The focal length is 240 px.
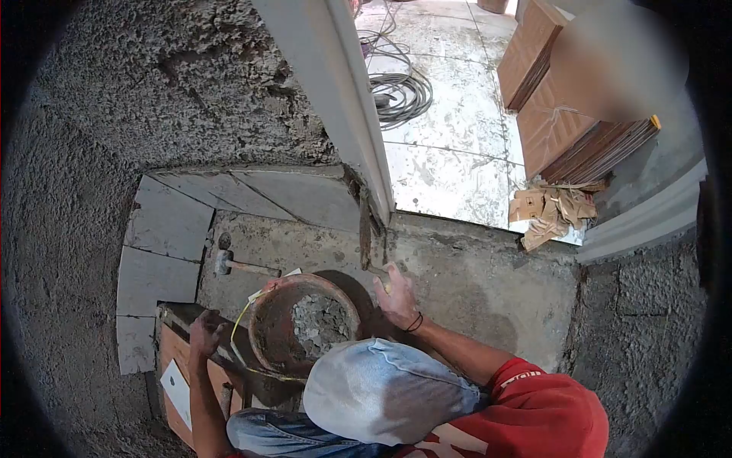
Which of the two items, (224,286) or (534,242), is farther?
(224,286)

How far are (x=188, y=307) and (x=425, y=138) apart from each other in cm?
116.2

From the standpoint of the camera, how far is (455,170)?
59.5 cm

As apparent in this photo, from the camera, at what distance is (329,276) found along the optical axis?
0.766 metres

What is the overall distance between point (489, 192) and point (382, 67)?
0.628 m

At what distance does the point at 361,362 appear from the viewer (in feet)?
0.745

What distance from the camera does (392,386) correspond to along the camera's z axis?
218 mm

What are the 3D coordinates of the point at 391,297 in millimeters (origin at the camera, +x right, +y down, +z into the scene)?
(64, 121, 448)

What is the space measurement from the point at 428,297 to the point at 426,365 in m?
0.392

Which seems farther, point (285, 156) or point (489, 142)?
point (489, 142)

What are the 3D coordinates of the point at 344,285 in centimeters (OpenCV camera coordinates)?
(-4.6, 16.3, 75.8)

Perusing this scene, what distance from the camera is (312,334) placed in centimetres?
64.9

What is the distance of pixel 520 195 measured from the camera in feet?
1.732

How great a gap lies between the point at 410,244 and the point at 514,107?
0.599m

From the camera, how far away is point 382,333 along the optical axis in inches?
26.33

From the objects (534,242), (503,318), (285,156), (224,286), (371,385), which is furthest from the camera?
(224,286)

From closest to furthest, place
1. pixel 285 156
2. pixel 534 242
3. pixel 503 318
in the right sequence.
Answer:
1. pixel 285 156
2. pixel 534 242
3. pixel 503 318

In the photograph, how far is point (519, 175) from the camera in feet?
1.819

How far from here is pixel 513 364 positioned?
0.294 m

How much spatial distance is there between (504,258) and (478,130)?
40.4 centimetres

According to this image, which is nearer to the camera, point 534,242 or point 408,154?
point 534,242

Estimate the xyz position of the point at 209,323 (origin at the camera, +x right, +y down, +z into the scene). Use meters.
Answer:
(-0.364, 0.214, 0.462)

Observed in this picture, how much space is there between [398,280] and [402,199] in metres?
0.244
